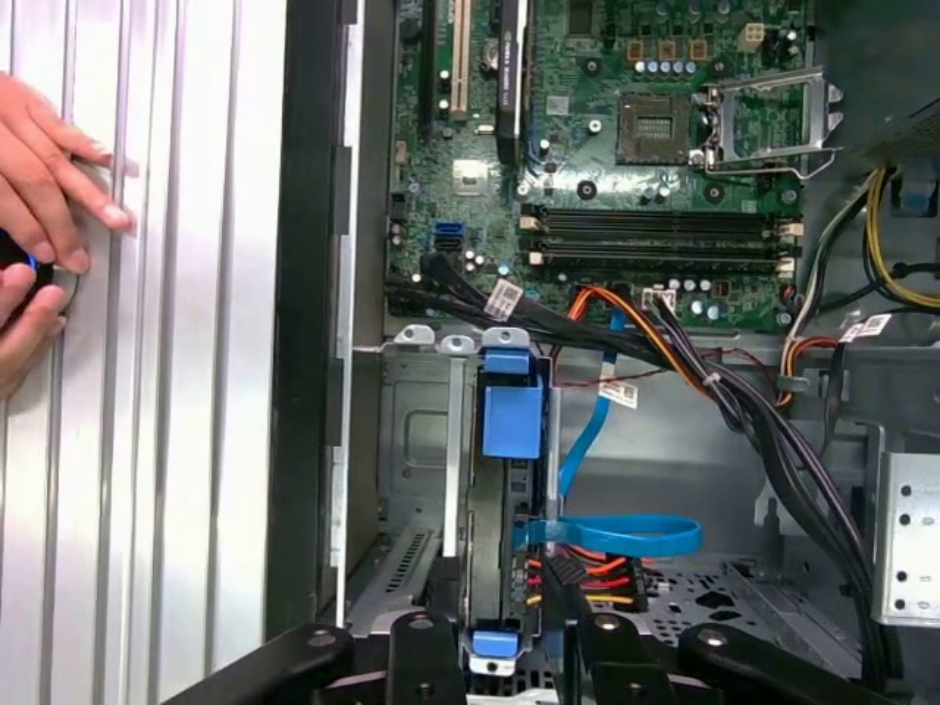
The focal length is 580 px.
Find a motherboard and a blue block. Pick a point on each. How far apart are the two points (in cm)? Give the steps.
Motherboard: pixel (552, 150), depth: about 35.6 cm
Blue block: pixel (491, 645), depth: about 21.7 cm
Offset across the image: about 24.0 cm
Depth offset = 35.6 - 21.7 = 13.9 cm
Straight-line distance = sqrt(offset across the image^2 + depth offset^2) = sqrt(24.0^2 + 13.9^2) = 27.7 cm
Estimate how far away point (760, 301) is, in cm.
34.7
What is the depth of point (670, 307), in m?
0.321
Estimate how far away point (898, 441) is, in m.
0.250
